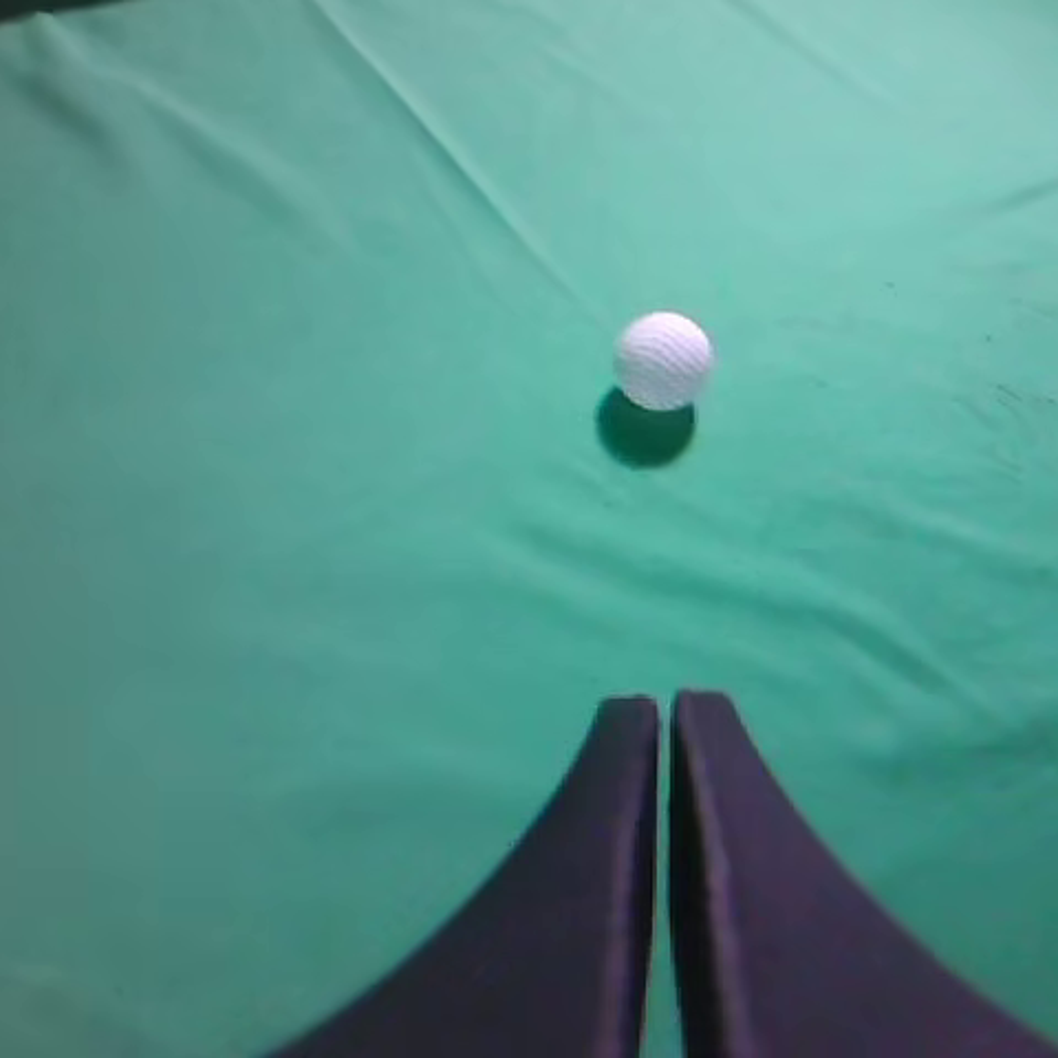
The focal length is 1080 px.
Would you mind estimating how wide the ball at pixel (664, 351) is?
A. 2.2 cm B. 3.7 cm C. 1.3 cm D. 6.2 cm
B
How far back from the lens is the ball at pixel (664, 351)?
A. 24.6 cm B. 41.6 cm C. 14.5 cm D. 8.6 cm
B
